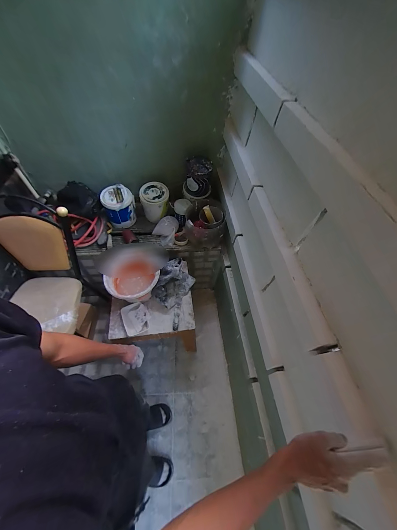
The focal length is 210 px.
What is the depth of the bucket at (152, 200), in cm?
131.6
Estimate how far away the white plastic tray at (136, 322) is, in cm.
109.3
